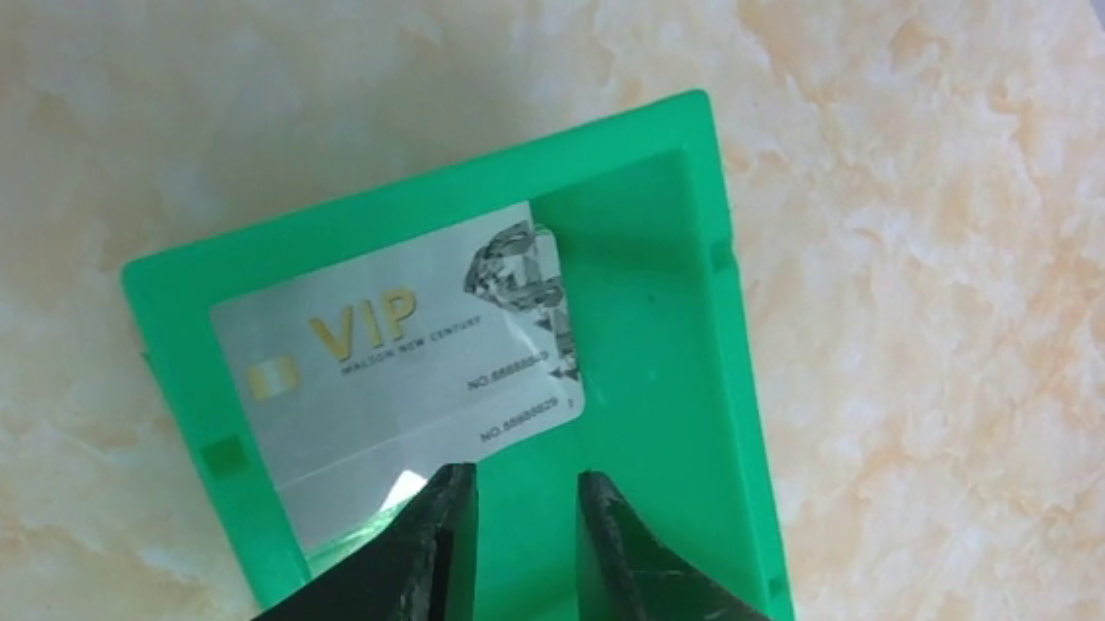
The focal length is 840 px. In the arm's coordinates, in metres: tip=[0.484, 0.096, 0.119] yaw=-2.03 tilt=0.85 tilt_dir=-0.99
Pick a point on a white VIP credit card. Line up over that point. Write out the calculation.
White VIP credit card: at (399, 353)
Going straight down, the gripper lands at: (374, 417)
Offset right in the image ≈ 0.006 m
Offset up in the image ≈ 0.017 m
Image right, in the arm's axes = (cos(yaw), sin(yaw)) = (cos(-2.03), sin(-2.03)) = (-0.443, -0.896)
Image up, in the arm's axes = (-sin(yaw), cos(yaw)) = (0.896, -0.443)
Move = offset right × image right + offset up × image up = 0.006 × (-0.443, -0.896) + 0.017 × (0.896, -0.443) = (0.013, -0.013) m
Goal = tip + move = (0.484, 0.096) + (0.013, -0.013) = (0.497, 0.083) m
Length of the move = √(0.013² + (-0.013)²) = 0.018 m
Lined up already (within 0.02 m)? 0.018 < 0.02, so yes
